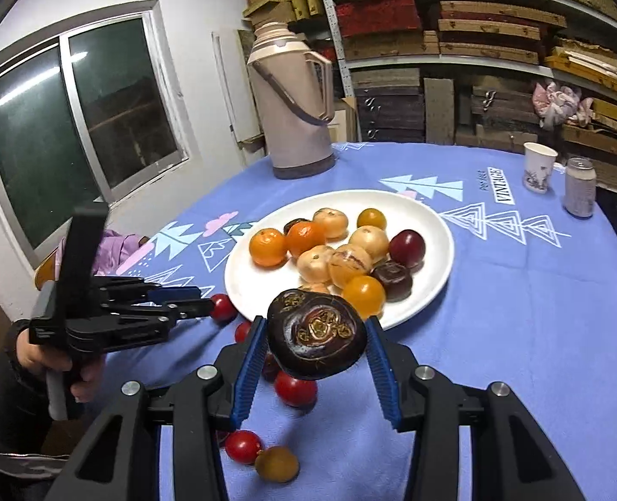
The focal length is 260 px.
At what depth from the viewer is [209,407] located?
0.199 ft

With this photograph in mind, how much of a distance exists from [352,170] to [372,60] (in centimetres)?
106.2

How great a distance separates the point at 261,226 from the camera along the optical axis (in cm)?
36.9

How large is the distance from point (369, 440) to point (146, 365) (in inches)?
9.67

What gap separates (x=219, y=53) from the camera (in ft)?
4.115

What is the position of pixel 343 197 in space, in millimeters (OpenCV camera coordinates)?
(52, -80, 388)

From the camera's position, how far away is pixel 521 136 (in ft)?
2.978

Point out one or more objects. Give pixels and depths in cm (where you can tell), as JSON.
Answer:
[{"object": "tall beige thermos", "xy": [296, 118], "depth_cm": 51.5}, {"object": "brownish fruit", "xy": [276, 464], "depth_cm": 12.7}, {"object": "can", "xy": [580, 188]}, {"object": "white plate", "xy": [430, 250], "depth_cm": 27.0}, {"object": "dark brown fruit", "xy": [317, 340], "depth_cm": 10.2}, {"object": "paper cup", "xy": [539, 167]}]

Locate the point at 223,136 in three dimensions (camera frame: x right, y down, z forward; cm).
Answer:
(-54.2, -72.6, 150.2)

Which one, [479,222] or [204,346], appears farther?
[479,222]

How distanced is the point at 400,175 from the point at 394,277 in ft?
1.085

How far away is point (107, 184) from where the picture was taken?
1069 mm

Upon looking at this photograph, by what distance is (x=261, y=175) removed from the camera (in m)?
0.671

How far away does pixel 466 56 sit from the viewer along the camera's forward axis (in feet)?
2.771

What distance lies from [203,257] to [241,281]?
0.140 meters

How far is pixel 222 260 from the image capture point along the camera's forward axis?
378 millimetres

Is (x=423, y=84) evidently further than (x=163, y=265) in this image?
Yes

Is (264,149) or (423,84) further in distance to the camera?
(264,149)
